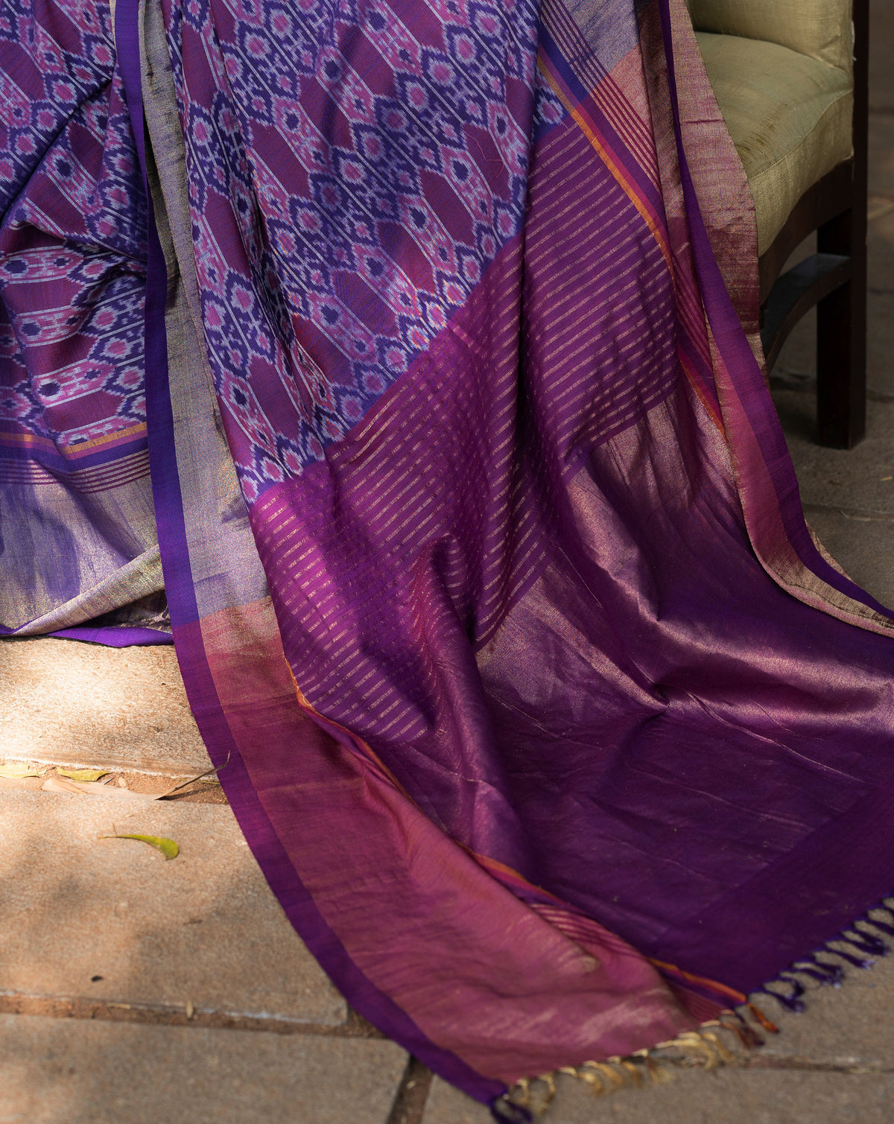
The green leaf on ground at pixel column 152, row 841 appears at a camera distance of 1.71 metres.
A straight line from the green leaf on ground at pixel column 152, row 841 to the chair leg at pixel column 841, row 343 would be 1.20 metres long.
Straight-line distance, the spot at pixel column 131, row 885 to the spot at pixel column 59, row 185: 0.73 metres.
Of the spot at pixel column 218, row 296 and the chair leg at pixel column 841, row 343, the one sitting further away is the chair leg at pixel column 841, row 343.
